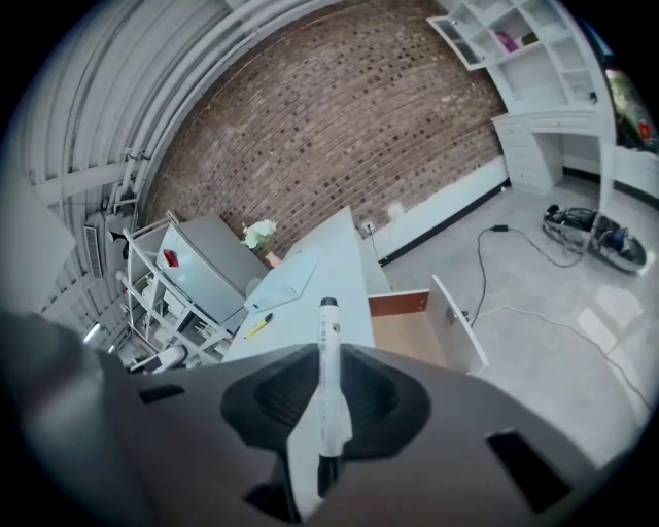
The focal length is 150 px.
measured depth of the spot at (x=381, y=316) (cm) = 53.9
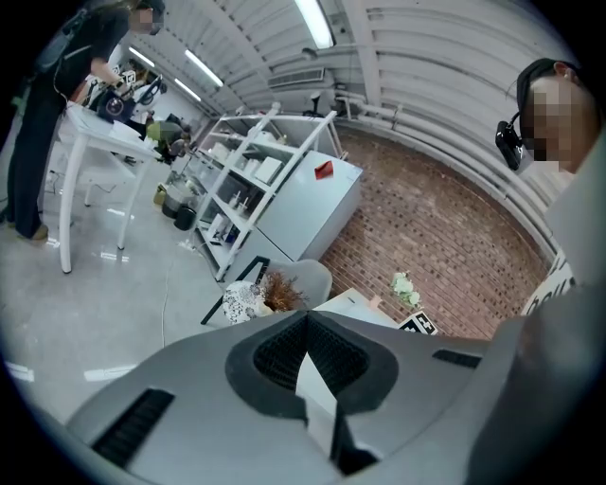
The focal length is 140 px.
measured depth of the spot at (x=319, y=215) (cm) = 102.6
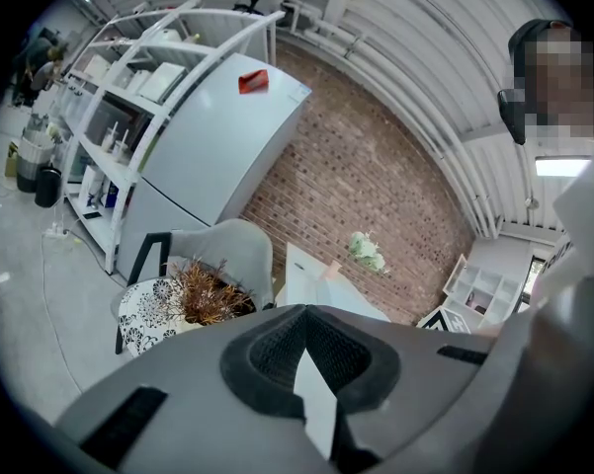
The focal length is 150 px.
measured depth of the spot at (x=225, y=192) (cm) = 63.5
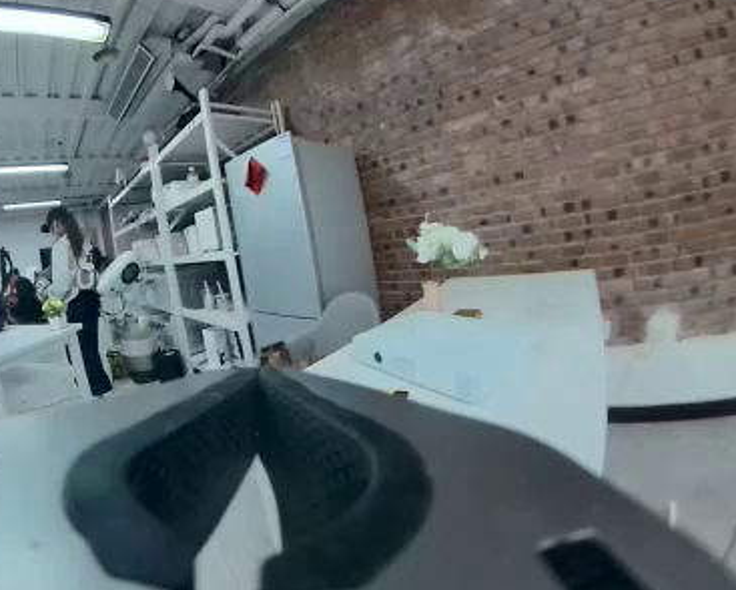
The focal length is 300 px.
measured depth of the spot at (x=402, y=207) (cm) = 167.0
